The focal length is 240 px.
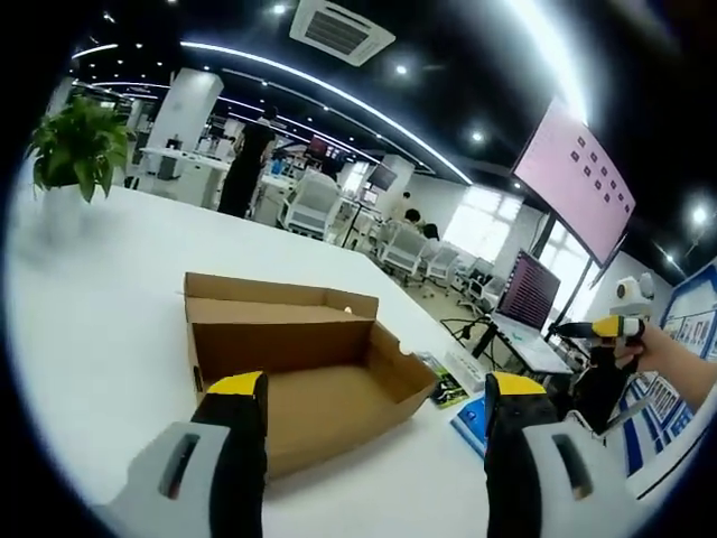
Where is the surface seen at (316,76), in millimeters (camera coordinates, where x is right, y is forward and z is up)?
(-914, 2778, 3187)

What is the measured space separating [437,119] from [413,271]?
8.600ft

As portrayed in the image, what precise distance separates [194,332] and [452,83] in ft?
11.19

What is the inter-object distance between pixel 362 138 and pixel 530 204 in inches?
178.06

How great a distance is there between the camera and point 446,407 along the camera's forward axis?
0.38m

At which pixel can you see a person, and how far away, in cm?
[247, 167], 214.9 cm

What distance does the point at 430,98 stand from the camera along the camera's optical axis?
2721 mm

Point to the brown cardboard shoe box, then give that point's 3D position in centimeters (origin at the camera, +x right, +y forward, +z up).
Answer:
(304, 370), at (-10.4, 32.7, -14.8)

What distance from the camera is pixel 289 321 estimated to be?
0.29 metres

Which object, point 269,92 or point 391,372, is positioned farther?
point 269,92

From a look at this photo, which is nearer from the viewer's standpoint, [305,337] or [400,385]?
[305,337]

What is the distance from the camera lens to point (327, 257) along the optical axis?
90.2cm

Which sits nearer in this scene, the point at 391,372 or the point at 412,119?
the point at 391,372

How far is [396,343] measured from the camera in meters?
0.36

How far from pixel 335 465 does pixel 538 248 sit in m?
0.89

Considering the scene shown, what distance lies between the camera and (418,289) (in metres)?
3.99

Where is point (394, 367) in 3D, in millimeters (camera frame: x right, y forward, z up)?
(35, 354, -150)

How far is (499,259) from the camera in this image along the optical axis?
4463 millimetres

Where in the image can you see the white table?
(100,293)

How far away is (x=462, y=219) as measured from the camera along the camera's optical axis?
5.27m
